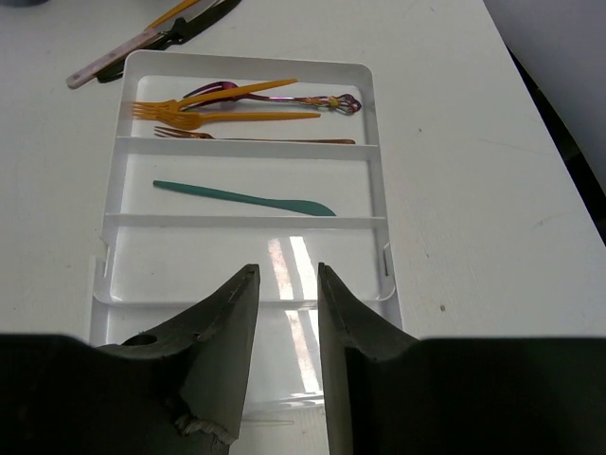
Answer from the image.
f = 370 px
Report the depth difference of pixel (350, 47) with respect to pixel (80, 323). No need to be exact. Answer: 13 cm
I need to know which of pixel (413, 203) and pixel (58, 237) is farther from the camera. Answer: pixel (413, 203)
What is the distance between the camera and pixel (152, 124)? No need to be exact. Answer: 40 cm
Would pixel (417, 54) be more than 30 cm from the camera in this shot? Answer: yes
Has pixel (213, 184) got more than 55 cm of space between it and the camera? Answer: no
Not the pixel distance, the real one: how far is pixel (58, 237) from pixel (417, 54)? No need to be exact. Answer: 47 cm
